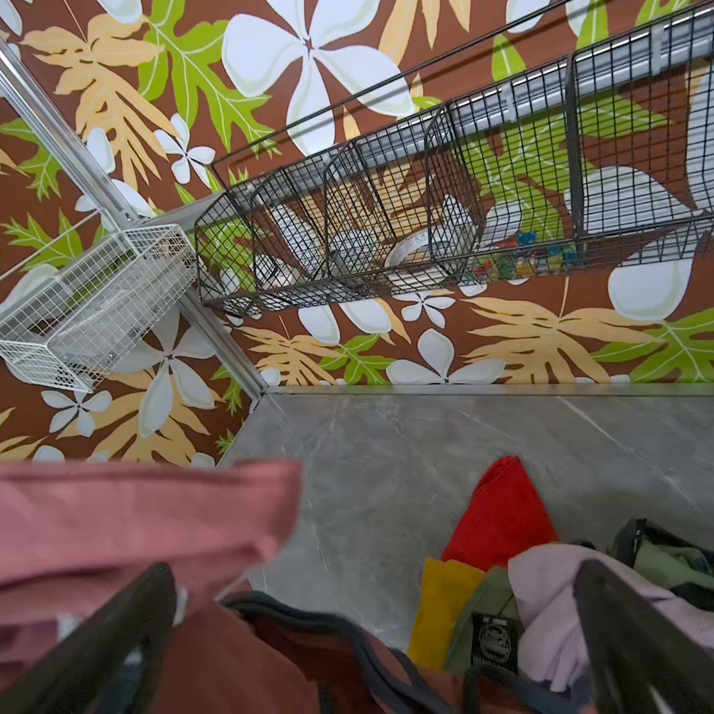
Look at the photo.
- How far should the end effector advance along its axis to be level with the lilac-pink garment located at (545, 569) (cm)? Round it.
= 16
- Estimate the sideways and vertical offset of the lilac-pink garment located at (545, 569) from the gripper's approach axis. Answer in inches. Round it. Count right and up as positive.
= 6, -8
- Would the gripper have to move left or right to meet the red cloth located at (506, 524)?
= right
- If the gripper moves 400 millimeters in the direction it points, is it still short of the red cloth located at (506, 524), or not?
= no
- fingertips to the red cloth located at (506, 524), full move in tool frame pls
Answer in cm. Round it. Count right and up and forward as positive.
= 16, -28, 27
